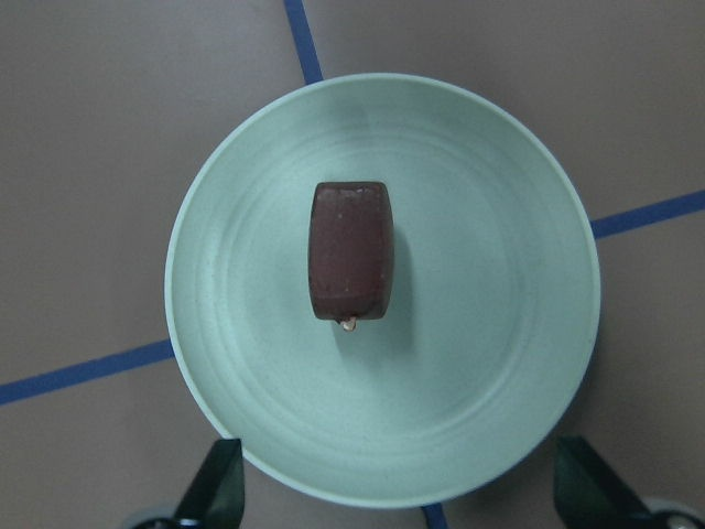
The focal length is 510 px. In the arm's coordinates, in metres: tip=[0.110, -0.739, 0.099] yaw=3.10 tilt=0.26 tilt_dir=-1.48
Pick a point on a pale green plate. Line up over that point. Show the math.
Pale green plate: pixel (408, 410)
Where the gripper would land: (388, 413)
Error right in the picture ≈ 0.009 m
Error up in the picture ≈ 0.001 m
Picture right, in the arm's axes = (cos(yaw), sin(yaw)) = (cos(3.10), sin(3.10)) = (-0.999, 0.042)
Picture up, in the arm's axes = (-sin(yaw), cos(yaw)) = (-0.042, -0.999)
Move = error right × picture right + error up × picture up = 0.009 × (-0.999, 0.042) + 0.001 × (-0.042, -0.999) = (-0.009, -0.001) m
Target = tip + move = (0.110, -0.739) + (-0.009, -0.001) = (0.101, -0.740) m
Length of the move = √((-0.009)² + (-0.001)²) = 0.009 m
Lined up before moving (within 0.02 m)? 0.009 < 0.02, so yes
